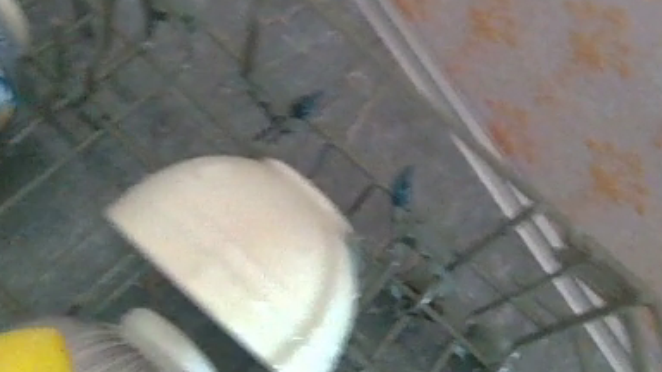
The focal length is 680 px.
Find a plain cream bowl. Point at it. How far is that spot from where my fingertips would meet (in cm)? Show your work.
Where the fingertips would meet: at (406, 363), depth ≈ 9.3 cm
Plain cream bowl: at (250, 260), depth ≈ 24.3 cm
Forward = object depth - fingertip depth = 24.3 - 9.3 = 15.0 cm
Right of the fingertips ≈ -5.5 cm
Down from the fingertips ≈ 1.9 cm
Straight-line distance = √(forward² + right² + down²) = √(15.0² + (-5.5)² + 1.9²) = 16.1 cm
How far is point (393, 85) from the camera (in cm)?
46.5
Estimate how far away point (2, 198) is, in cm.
35.8
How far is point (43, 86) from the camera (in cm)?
39.2
